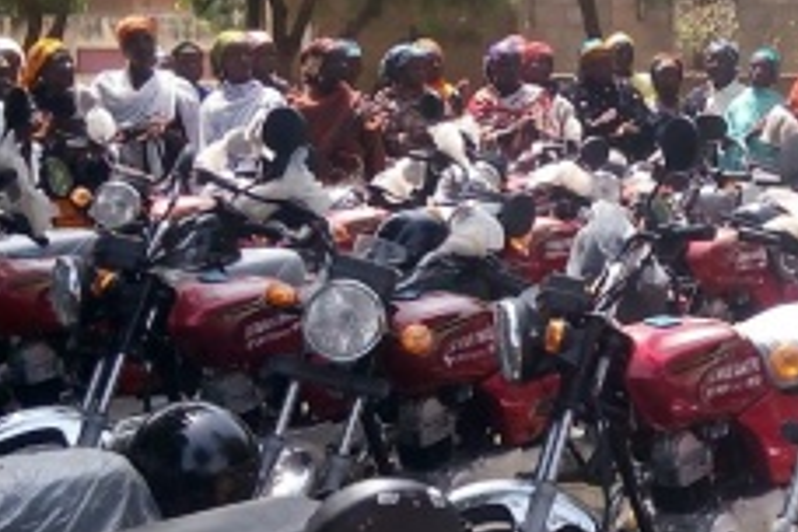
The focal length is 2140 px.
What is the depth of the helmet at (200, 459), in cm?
478.9
